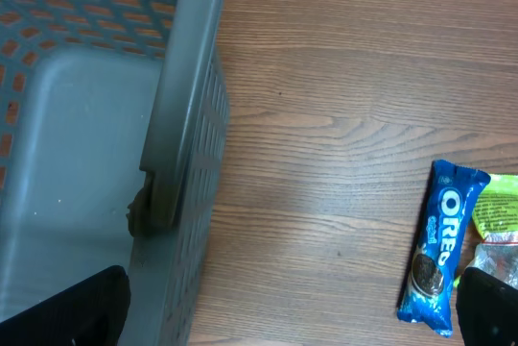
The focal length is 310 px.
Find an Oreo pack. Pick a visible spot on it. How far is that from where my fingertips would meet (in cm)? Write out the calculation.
Where the fingertips would meet: pixel (286, 284), depth ≈ 9.5 cm
Oreo pack: pixel (457, 186), depth ≈ 36.4 cm
Forward = object depth - fingertip depth = 36.4 - 9.5 = 26.9 cm
Right of the fingertips ≈ 19.8 cm
Down from the fingertips ≈ -1.8 cm
Distance = √(forward² + right² + down²) = √(26.9² + 19.8² + (-1.8)²) = 33.4 cm
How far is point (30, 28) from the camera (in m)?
0.320
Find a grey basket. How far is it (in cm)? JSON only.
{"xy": [105, 97], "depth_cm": 38.2}
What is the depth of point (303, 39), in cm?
39.4
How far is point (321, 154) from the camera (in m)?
0.391
